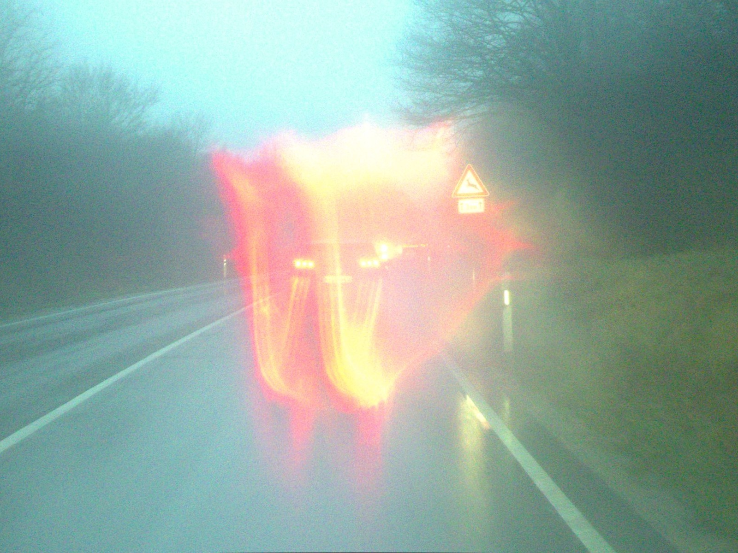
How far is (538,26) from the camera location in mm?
34954

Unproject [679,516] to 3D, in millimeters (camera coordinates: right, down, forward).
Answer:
(1779, 1368, 9105)

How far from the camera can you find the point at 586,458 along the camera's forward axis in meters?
11.7

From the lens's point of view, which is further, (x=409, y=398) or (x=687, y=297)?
(x=409, y=398)

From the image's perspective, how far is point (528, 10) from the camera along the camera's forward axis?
114 feet

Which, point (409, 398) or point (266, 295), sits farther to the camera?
point (409, 398)

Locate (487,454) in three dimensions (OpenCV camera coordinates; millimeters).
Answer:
(2659, 3965, 35470)

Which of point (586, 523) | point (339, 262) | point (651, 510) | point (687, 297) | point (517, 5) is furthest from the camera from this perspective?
point (517, 5)

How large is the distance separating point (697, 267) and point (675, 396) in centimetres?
1034

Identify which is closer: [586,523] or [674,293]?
[586,523]

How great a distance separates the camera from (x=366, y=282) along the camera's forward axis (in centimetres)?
2606

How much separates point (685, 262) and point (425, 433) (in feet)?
35.4

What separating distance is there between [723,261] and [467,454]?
38.6ft

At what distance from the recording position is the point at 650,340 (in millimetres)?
18670

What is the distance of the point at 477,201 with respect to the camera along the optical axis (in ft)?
116

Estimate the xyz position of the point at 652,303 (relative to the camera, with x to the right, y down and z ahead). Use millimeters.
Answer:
(3956, 371, 22133)

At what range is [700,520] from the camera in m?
9.08

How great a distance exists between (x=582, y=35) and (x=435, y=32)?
3246 mm

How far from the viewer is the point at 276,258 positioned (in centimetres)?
2599

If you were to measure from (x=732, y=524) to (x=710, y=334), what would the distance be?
342 inches

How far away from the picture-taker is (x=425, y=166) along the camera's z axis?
116ft

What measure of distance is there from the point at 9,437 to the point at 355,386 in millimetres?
14934

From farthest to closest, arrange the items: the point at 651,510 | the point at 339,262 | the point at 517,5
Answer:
the point at 517,5 > the point at 339,262 > the point at 651,510
